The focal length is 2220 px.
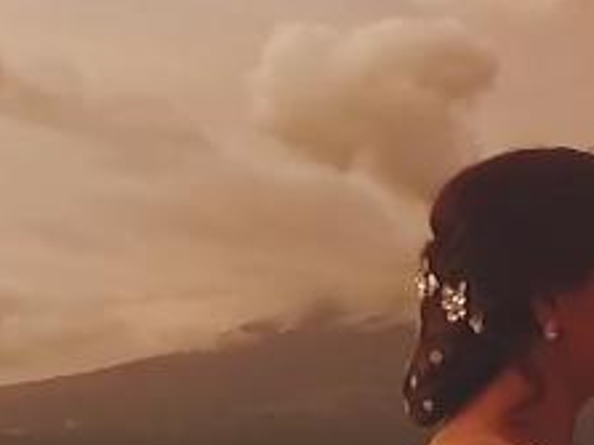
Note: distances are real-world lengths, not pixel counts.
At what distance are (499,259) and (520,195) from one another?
5cm

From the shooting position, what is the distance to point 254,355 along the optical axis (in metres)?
14.6

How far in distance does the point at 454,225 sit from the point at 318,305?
12483mm

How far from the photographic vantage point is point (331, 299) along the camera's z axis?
14.1m

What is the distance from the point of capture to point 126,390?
50.8 ft

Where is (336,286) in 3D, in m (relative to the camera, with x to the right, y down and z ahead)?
(0.25, 0.41, 14.15)

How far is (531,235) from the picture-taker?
1.52 meters

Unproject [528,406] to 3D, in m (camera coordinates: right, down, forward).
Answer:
(0.16, 0.13, 1.57)

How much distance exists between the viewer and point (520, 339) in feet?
5.10

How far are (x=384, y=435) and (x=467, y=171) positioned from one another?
37.5 ft

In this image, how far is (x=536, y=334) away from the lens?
1.55m

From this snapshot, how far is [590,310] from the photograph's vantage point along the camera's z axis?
1.52 meters

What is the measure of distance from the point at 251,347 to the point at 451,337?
13126mm

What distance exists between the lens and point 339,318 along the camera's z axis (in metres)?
14.0

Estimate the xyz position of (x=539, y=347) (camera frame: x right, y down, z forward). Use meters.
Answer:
(0.17, 0.09, 1.55)

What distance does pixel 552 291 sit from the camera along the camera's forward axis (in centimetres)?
153
